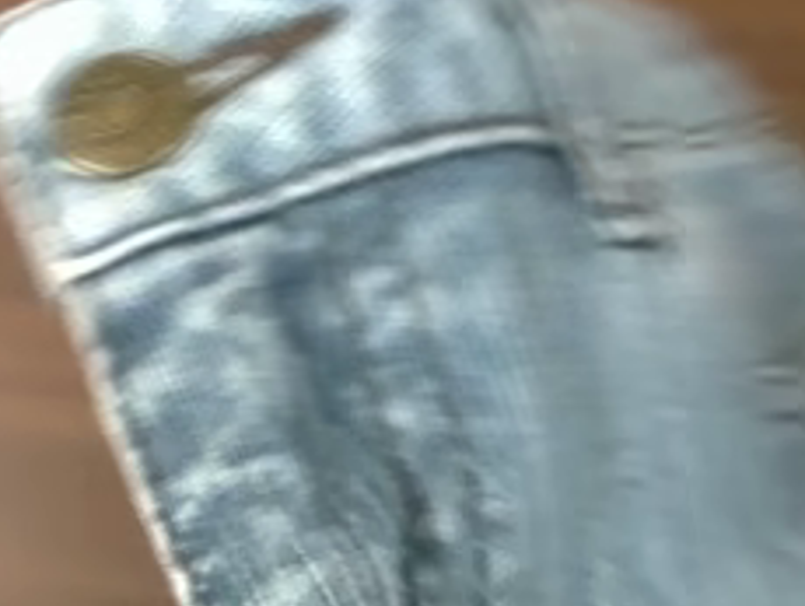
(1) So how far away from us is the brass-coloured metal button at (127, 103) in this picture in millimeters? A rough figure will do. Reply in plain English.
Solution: 339 millimeters or so.
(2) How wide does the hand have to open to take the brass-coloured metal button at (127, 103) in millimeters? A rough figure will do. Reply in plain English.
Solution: Around 42 millimeters, I'd say.
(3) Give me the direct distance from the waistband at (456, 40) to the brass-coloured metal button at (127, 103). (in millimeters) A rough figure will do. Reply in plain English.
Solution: I'd say 101 millimeters.
